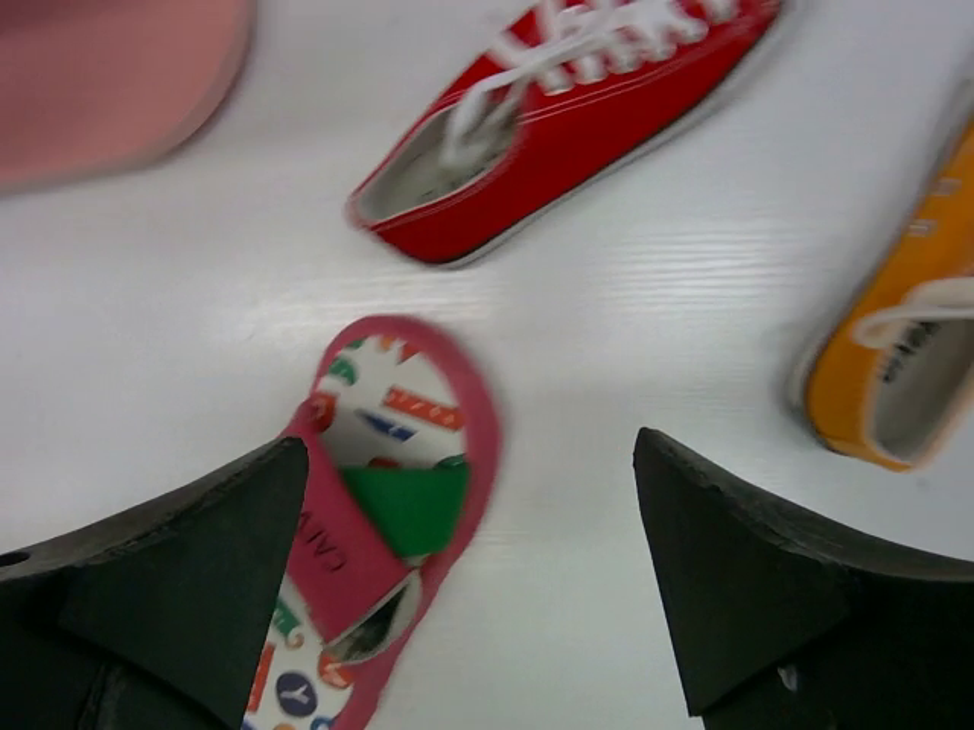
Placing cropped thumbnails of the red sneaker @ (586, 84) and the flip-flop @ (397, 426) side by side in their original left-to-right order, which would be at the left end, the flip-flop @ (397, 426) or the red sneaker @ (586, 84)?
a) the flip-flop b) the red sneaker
a)
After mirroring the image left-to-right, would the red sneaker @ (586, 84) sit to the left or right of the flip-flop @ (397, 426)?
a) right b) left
b)
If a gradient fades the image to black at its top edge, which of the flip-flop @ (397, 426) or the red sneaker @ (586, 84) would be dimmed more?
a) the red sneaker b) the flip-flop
a)
